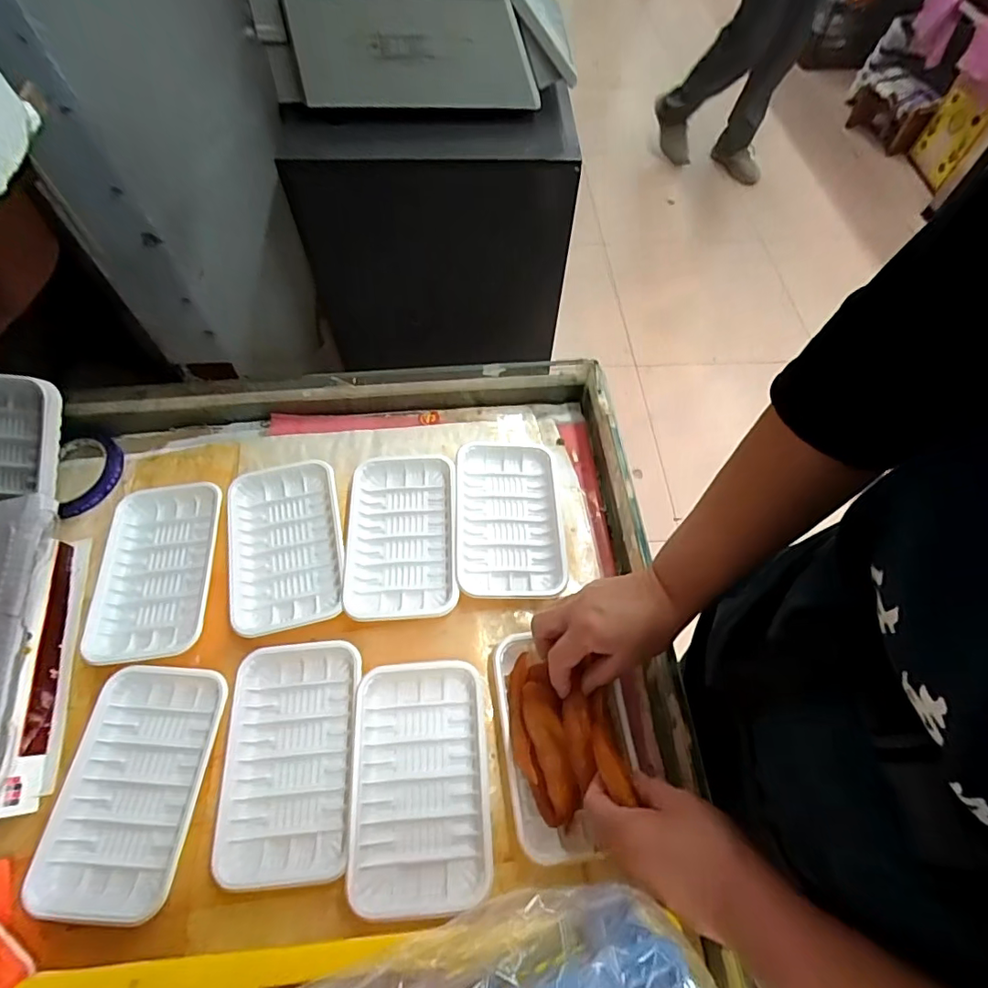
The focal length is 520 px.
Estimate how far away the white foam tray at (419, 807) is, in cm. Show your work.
Opposite edges: (419, 663), (419, 919)
Actual size ≈ 20.7 cm
Size in the image = 919 − 663 = 256 px
Depth = focal length × actual size / size in the image = 520 × 20.7 / 256 = 42.0 cm
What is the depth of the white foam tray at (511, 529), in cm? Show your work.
Opposite edges: (511, 444), (511, 599)
Actual size ≈ 15.6 cm
Size in the image = 599 − 444 = 155 px
Depth = focal length × actual size / size in the image = 520 × 15.6 / 155 = 52.3 cm
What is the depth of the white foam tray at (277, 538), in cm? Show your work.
Opposite edges: (283, 466), (286, 630)
Actual size ≈ 16.2 cm
Size in the image = √((286 − 283)² + (630 − 466)²) = 164 px
Depth = focal length × actual size / size in the image = 520 × 16.2 / 164 = 51.4 cm
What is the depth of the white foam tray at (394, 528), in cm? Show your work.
Opposite edges: (400, 457), (400, 620)
Actual size ≈ 16.1 cm
Size in the image = 620 − 457 = 163 px
Depth = focal length × actual size / size in the image = 520 × 16.1 / 163 = 51.4 cm
